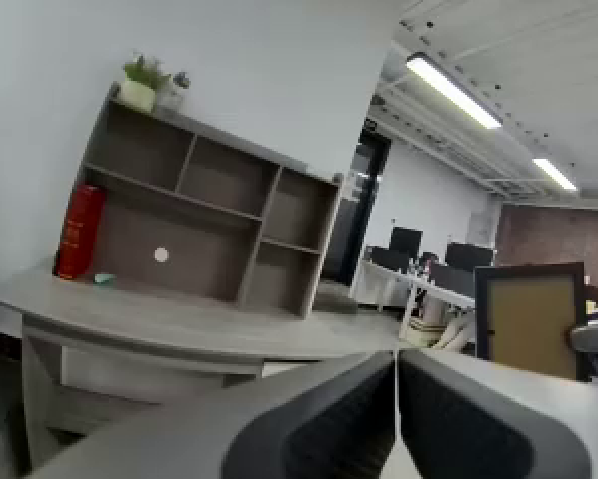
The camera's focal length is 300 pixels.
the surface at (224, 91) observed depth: 4 feet
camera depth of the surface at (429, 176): 15 feet
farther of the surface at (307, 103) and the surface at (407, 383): The surface at (307, 103)
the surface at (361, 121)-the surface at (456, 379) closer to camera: The surface at (456, 379)
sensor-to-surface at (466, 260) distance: 10 feet
